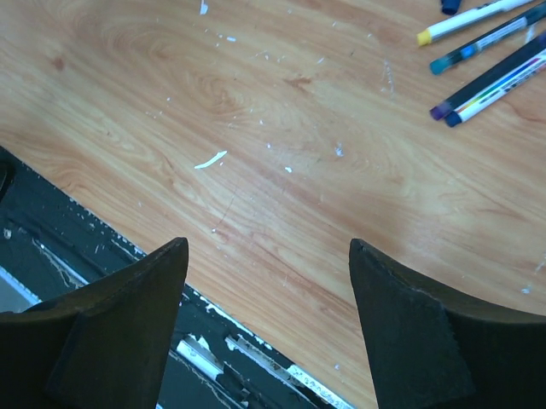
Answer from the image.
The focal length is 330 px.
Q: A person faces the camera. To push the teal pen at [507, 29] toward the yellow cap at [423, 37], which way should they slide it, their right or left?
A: right
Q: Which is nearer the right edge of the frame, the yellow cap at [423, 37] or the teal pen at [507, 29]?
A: the teal pen
